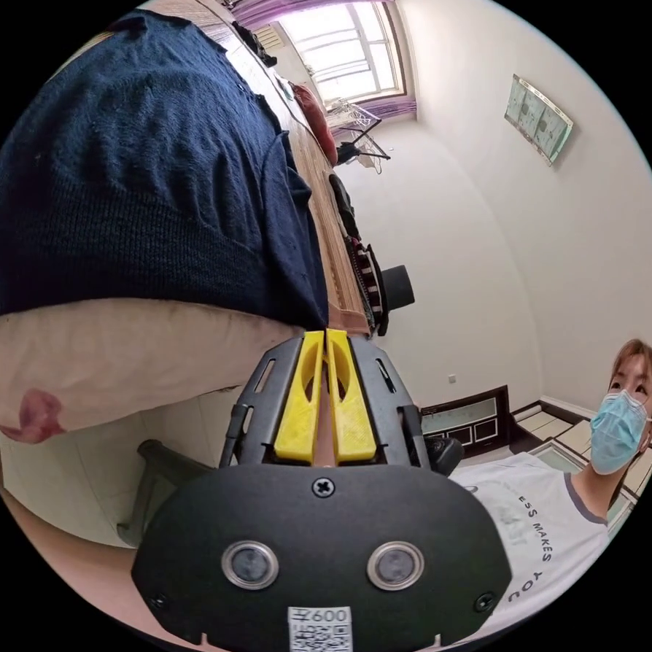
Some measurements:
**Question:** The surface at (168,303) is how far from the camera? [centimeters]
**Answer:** It's 13.8 cm away.

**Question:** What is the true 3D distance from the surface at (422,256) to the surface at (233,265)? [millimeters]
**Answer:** Straight line: 3651 mm.

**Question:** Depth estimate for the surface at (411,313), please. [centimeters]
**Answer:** The depth is 327.6 cm.

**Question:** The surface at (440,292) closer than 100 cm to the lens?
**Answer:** No.

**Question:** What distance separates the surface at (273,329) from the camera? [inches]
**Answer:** The depth is 11.9 in.

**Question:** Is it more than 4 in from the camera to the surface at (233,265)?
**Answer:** Yes.

